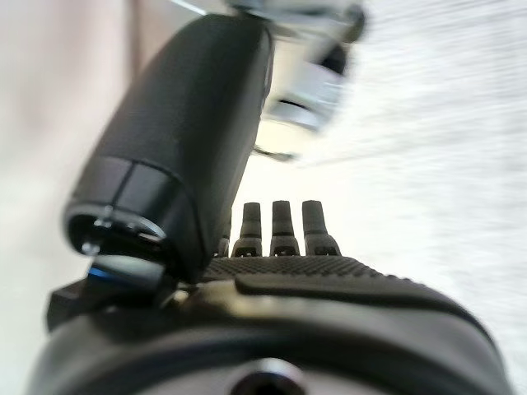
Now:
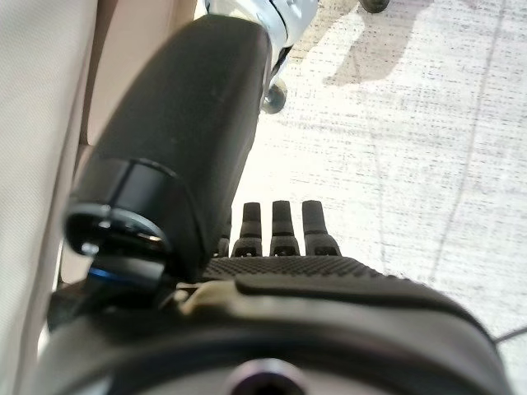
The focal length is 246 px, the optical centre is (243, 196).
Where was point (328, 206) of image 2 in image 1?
[369, 230]
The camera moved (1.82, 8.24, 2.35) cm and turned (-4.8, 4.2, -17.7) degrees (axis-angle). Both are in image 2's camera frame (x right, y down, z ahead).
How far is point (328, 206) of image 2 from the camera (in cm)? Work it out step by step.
In image 1: (369, 230)
Lens distortion: small
With the camera's turn undone = (369, 230) rotated by (4.8, -4.2, 17.7) degrees = (333, 241)
Shift in y = 241 - 206 = 35 px
Pixels from centre = 241 - 196 = 45 px
Depth = (focal length × move down - pixels from centre × move ahead) / shift = (246 × 8.24 - 45 × 2.35) / 35 = (2027.04 - 105.75) / 35 = 1921.29 / 35 = 54.9 cm
